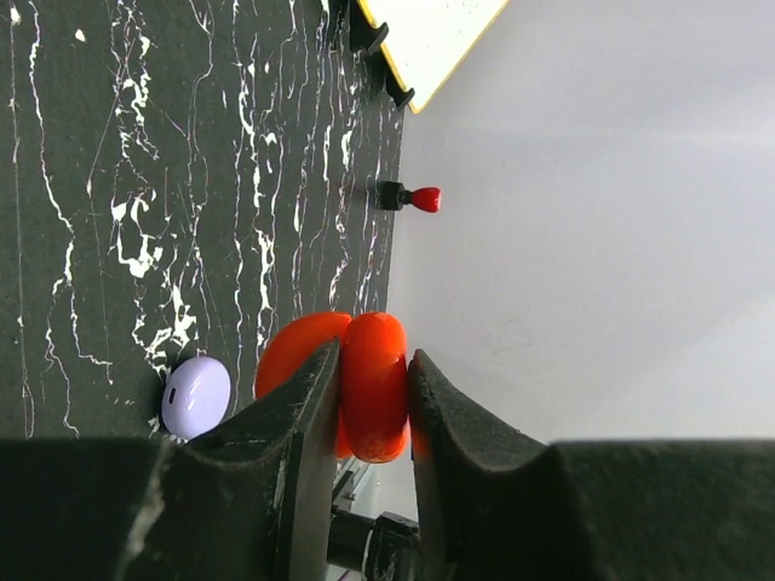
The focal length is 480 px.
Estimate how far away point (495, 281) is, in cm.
74.7
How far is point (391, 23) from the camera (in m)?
0.470
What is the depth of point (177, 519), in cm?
4.0
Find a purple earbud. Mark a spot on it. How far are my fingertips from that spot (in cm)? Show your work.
Where the fingertips would meet: at (373, 354), depth ~ 14.9 cm
Purple earbud: at (197, 392), depth ~ 27.5 cm
Forward = object depth - fingertip depth = 27.5 - 14.9 = 12.6 cm
Right of the fingertips ~ -10.3 cm
Down from the fingertips ~ 3.8 cm
Distance = sqrt(forward**2 + right**2 + down**2) = sqrt(12.6**2 + (-10.3)**2 + 3.8**2) = 16.7 cm
